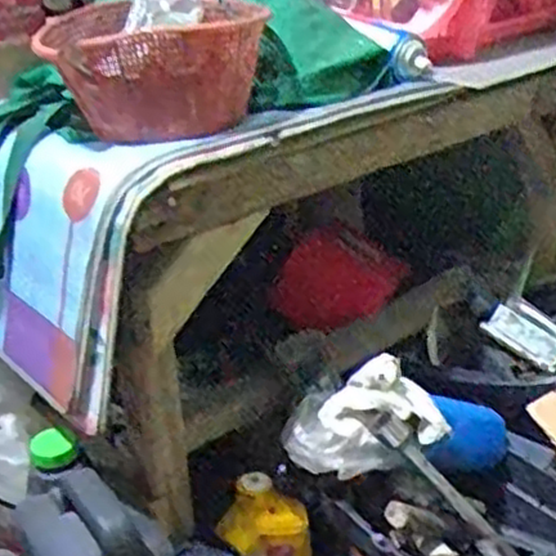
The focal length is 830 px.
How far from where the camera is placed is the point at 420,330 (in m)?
1.131

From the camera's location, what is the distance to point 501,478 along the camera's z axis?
99.2cm

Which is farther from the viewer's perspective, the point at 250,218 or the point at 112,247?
the point at 250,218

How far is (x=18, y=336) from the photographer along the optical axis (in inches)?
34.34

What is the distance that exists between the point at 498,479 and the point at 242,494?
31.3 centimetres

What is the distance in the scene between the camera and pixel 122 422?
2.887 feet

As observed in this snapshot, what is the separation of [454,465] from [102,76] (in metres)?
0.597

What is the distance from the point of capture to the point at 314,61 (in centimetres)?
82.7

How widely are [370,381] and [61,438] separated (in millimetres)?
314

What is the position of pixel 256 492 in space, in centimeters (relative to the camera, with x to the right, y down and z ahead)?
(-2.4, 24.0, 92.9)

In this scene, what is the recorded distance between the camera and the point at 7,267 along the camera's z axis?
835 millimetres

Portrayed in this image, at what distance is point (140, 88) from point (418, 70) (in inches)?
11.48

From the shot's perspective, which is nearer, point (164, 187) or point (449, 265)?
point (164, 187)

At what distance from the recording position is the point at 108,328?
2.408 feet

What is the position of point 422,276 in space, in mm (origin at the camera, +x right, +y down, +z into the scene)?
(188, -3, 1078)

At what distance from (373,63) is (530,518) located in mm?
563

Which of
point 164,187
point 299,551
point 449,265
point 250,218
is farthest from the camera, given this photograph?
point 449,265

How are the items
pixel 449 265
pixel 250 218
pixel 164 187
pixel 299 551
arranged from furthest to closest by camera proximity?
pixel 449 265
pixel 299 551
pixel 250 218
pixel 164 187

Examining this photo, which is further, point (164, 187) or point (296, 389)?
point (296, 389)

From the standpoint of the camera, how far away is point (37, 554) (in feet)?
2.633

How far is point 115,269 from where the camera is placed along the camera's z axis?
2.347ft

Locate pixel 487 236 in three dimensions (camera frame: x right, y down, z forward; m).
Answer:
(0.281, -0.056, 1.113)

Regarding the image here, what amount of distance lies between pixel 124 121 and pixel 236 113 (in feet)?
0.357
